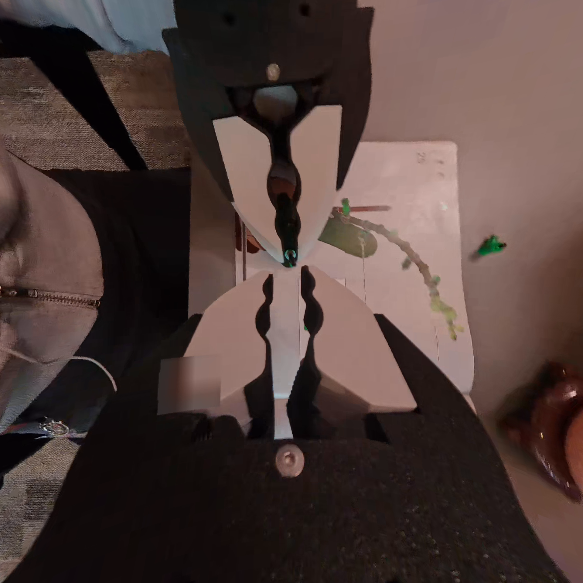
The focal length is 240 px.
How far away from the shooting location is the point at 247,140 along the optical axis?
0.13 metres

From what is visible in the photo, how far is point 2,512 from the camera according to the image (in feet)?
2.69

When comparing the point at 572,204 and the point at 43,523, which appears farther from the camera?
the point at 43,523

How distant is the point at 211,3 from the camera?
0.10m

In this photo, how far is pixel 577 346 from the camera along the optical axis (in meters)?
0.19

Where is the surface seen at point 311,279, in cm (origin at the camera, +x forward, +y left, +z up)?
(11.5, -0.9, 0.6)

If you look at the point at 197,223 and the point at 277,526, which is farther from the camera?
the point at 197,223

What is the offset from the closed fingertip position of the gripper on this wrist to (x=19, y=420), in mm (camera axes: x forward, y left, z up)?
(101, 271, -140)

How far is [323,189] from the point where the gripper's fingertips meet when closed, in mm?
53

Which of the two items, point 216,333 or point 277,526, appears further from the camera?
point 216,333

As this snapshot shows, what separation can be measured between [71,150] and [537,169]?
1281 millimetres

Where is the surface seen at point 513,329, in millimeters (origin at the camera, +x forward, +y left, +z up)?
(192, -174, -30)

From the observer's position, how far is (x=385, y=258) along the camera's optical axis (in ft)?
0.63

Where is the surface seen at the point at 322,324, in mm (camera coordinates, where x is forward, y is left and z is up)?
(89, -11, -12)

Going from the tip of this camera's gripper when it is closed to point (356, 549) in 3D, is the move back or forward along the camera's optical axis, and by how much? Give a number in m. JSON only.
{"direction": "back", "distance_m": 0.104}

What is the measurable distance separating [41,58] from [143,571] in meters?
0.41

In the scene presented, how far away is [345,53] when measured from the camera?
0.11 m

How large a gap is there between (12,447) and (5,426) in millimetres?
226

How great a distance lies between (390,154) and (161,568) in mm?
242

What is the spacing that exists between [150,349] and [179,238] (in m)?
0.14

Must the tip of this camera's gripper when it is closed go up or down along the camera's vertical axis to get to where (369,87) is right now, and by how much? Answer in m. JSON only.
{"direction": "up", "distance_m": 0.086}

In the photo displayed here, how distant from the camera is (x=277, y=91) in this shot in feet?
0.43

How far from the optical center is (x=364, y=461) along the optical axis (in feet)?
0.16

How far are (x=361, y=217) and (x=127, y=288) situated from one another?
264 millimetres

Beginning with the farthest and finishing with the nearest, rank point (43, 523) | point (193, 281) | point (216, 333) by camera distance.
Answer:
1. point (43, 523)
2. point (193, 281)
3. point (216, 333)

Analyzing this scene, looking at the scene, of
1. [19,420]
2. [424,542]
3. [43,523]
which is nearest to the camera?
[424,542]

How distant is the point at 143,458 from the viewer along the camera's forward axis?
53 millimetres
